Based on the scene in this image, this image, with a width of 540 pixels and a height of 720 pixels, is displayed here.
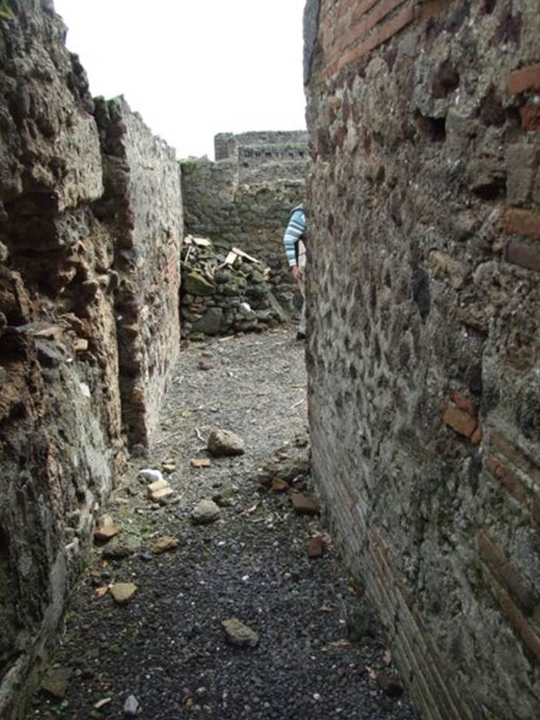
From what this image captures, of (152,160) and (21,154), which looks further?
(152,160)

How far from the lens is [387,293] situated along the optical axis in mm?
2500

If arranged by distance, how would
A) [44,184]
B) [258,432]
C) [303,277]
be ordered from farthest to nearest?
1. [303,277]
2. [258,432]
3. [44,184]

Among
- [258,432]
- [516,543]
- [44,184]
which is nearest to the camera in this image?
[516,543]

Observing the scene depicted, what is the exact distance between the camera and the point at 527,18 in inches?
53.3

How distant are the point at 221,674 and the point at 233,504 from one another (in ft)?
5.16

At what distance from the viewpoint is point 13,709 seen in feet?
7.78

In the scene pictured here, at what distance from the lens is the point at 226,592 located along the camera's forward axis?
130 inches

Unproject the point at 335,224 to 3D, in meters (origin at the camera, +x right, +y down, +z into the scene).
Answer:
(0.35, -0.72, 3.30)

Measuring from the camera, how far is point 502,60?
4.85 ft

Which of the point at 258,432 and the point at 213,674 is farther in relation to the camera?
the point at 258,432

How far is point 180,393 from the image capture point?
6.65m

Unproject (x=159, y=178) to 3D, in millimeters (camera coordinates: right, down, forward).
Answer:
(-1209, -1986, 6832)

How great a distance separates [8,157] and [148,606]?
2305 millimetres

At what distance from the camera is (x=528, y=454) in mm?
1476

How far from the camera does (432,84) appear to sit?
188 centimetres

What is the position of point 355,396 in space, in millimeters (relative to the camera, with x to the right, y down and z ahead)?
(428, 186, 3122)

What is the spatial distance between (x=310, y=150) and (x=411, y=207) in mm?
1932

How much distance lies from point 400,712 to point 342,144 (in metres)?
2.55

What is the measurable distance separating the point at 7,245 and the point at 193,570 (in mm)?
2053

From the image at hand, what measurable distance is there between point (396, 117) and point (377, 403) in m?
1.17

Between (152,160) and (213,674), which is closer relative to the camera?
(213,674)

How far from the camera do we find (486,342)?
65.7 inches
